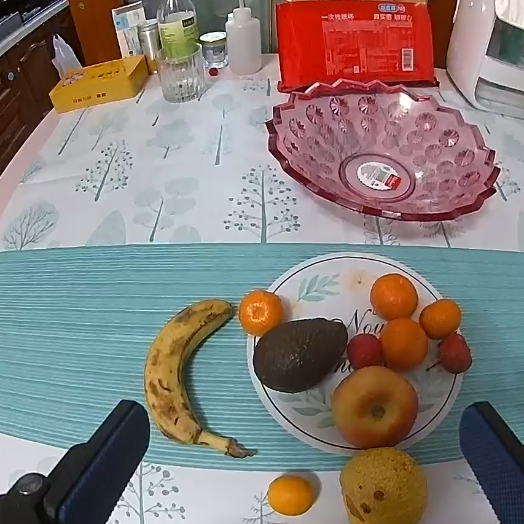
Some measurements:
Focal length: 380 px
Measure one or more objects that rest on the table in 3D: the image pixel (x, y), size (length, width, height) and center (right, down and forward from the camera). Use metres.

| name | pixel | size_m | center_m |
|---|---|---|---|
| yellow banana | [169, 407] | [0.136, 0.079, 0.030] | [-0.059, 0.099, 0.307] |

